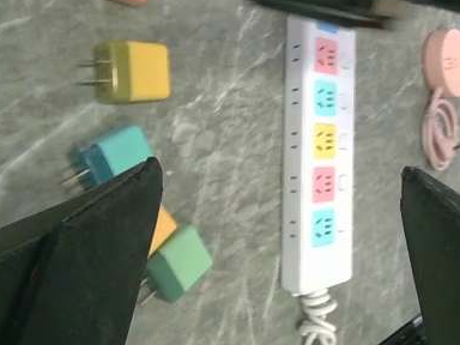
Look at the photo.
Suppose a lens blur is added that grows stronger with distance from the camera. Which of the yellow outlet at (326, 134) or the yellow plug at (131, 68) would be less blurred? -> the yellow plug
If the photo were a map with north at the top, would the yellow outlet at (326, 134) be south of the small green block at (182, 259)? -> no
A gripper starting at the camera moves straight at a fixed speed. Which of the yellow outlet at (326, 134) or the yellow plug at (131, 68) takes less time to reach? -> the yellow plug
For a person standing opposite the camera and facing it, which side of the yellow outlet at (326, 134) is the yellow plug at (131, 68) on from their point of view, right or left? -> right
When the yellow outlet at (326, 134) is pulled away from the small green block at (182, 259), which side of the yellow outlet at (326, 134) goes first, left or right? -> right
